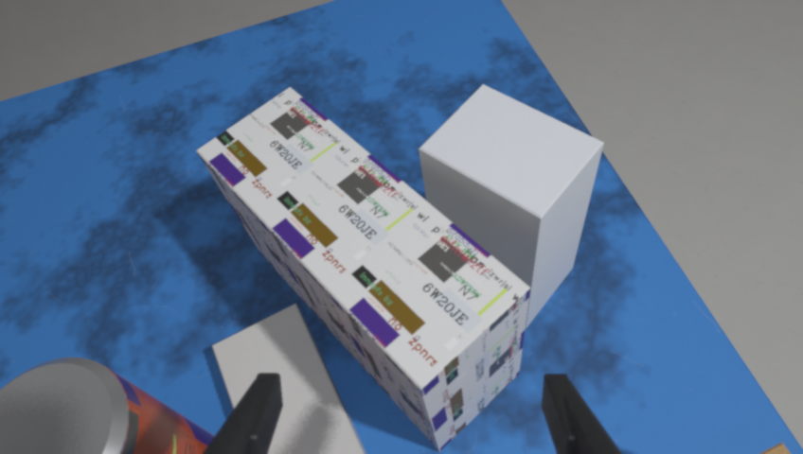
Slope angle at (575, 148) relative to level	0°
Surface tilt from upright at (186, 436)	0°
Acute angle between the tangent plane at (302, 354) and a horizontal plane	0°
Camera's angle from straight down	33°
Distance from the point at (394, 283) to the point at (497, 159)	7 cm
